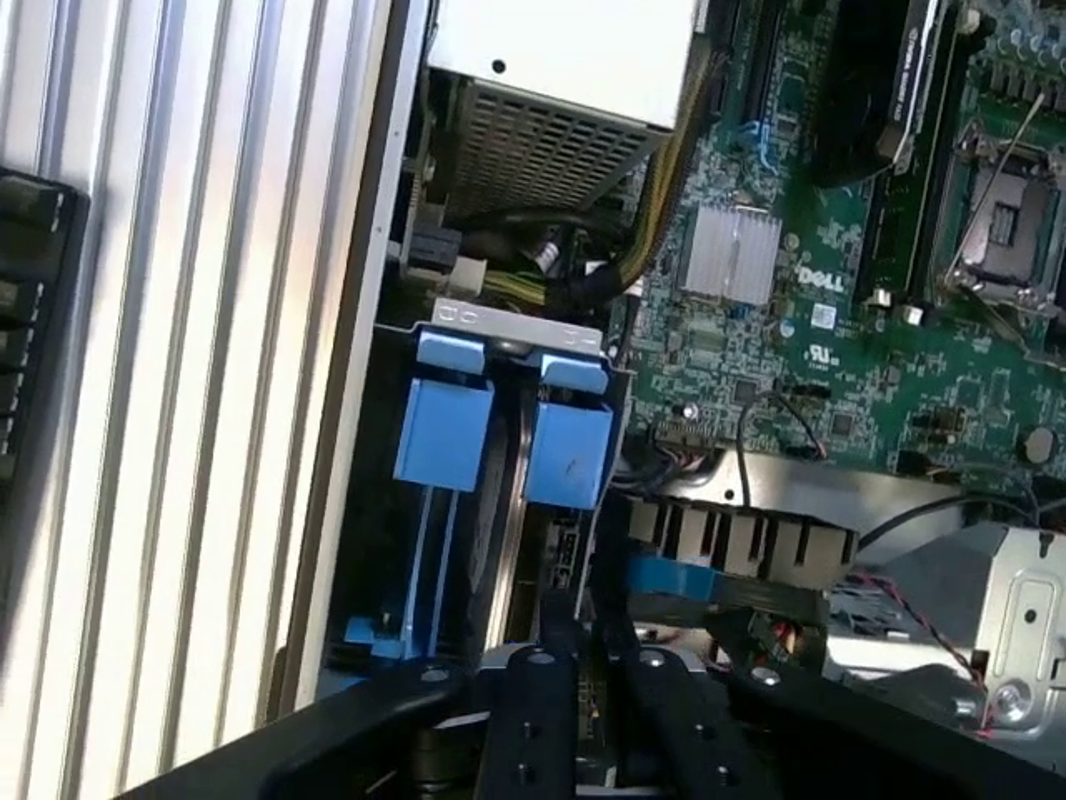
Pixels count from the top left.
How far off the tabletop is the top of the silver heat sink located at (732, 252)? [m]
0.042 m
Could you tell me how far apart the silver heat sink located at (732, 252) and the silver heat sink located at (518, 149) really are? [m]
0.157 m
